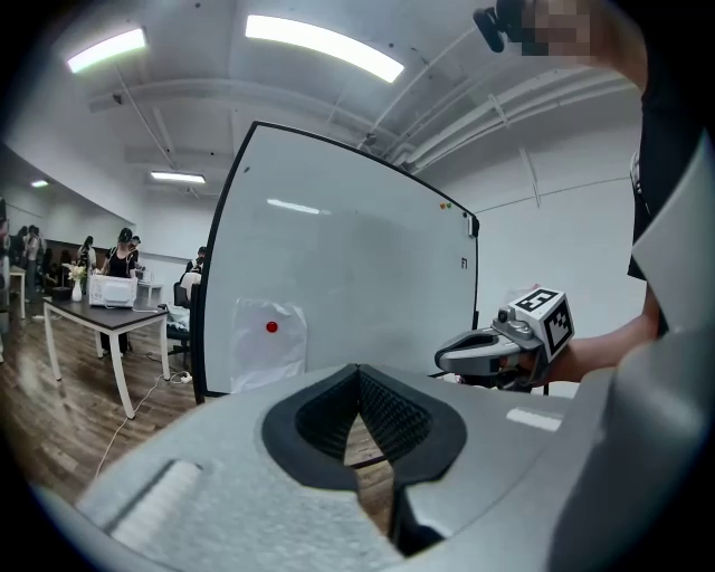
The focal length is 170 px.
Need depth of point <463, 275> from the camera. I need it in cm. Roughly is fine. Answer in JSON.
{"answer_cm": 86}
What distance is point <240, 315> from the camera at (cm)? Roughly is fine. Answer in JSON.
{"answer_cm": 43}
Give me the direct distance from point <240, 315> to point <373, 306>. I need it in cm. Roughly is fine. Answer in JSON.
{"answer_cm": 44}
Q: distance between point <311, 217> and point <348, 202> (cm)? Roughly is fine. Answer in JSON.
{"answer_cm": 15}
